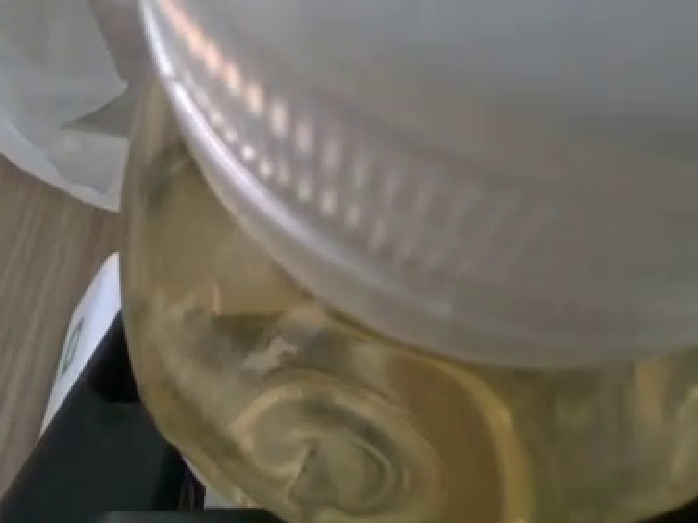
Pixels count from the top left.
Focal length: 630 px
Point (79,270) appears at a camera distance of 253 mm.
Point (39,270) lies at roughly 245 mm from the camera.
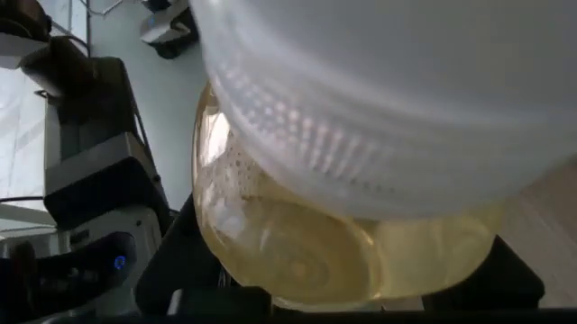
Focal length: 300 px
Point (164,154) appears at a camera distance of 1619 mm.
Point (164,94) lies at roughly 1816 mm from the camera.
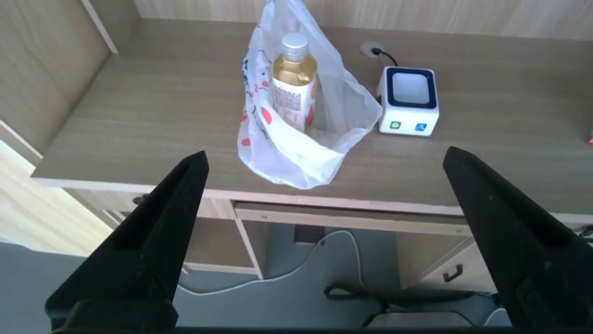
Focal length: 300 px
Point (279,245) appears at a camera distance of 1148 mm.
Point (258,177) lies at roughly 493 mm from the camera.
